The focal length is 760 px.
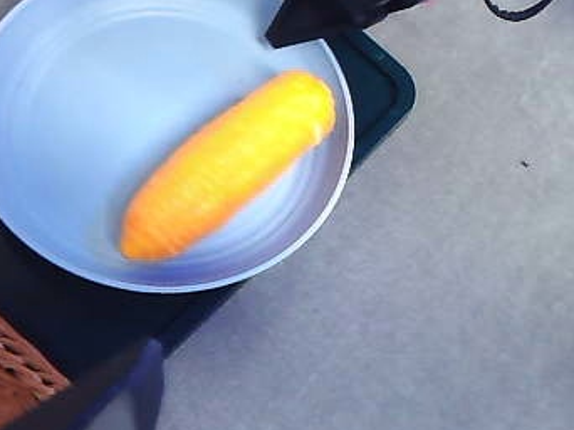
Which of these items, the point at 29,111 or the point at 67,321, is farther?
the point at 29,111

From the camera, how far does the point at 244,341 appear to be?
412mm

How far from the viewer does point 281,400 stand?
40.4 centimetres

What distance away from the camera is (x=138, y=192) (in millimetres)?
416

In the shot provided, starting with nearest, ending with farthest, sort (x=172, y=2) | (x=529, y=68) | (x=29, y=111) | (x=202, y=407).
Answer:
(x=202, y=407) < (x=29, y=111) < (x=172, y=2) < (x=529, y=68)

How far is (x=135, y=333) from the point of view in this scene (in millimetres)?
403

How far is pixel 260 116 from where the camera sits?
1.386 feet

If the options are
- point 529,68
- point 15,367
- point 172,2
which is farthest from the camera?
point 529,68

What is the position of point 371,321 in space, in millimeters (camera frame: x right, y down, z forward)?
(47, 60, 427)

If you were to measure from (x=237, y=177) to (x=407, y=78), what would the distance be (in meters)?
0.145

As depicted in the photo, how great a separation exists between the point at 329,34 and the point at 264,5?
5.0 cm

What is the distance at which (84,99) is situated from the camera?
1.458 ft

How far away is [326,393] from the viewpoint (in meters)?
0.409

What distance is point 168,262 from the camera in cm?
41.1

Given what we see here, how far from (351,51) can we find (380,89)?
3.2cm

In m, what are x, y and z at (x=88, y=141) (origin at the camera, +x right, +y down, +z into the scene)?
(-0.109, -0.041, 0.436)

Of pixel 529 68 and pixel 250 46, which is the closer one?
pixel 250 46

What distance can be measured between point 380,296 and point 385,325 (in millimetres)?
16

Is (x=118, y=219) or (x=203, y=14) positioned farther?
(x=203, y=14)

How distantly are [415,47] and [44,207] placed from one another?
9.92 inches

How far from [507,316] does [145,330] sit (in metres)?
0.204

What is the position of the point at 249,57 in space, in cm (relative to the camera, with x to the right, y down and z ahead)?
(-2.3, -9.7, 47.2)

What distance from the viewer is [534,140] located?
490mm
